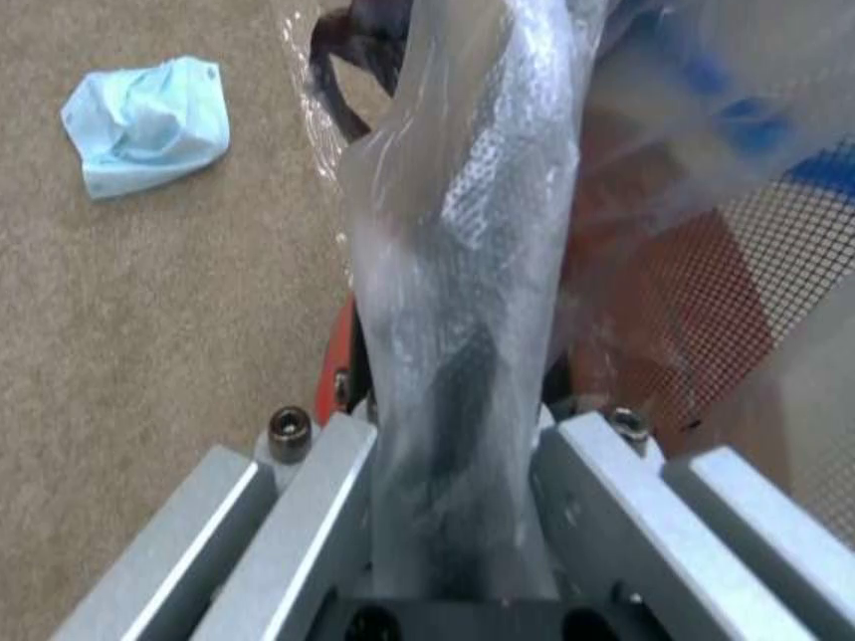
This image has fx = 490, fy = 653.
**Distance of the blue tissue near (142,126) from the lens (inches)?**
14.1 in.

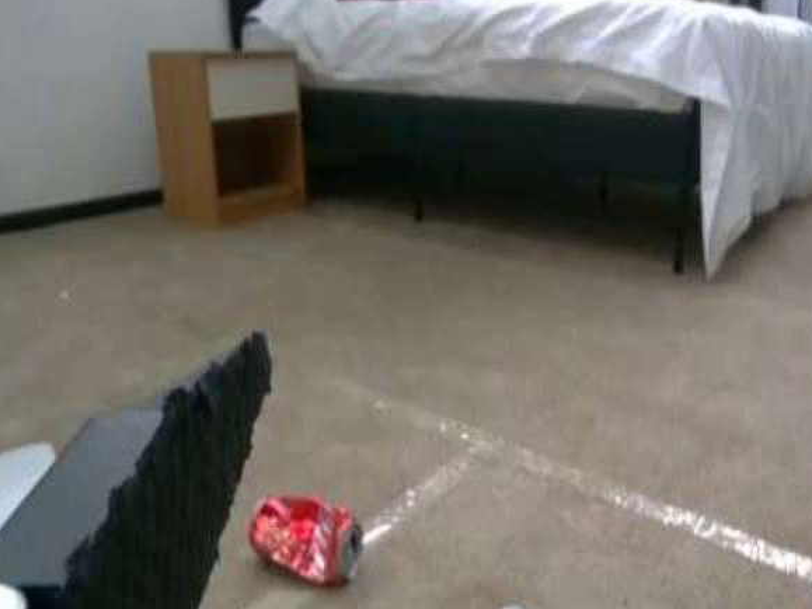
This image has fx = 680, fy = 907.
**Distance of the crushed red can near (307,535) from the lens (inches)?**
32.4 in.

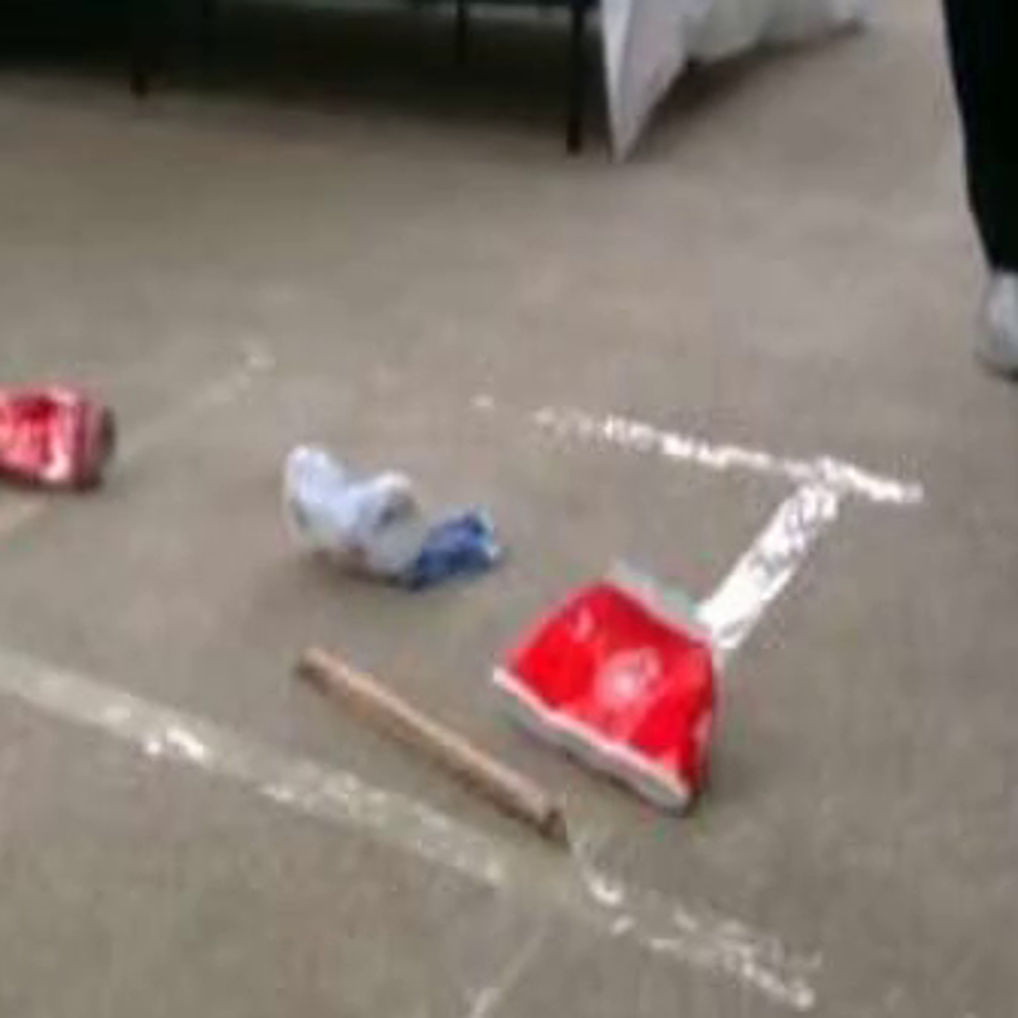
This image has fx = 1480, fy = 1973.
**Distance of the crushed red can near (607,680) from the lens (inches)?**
39.8 in.

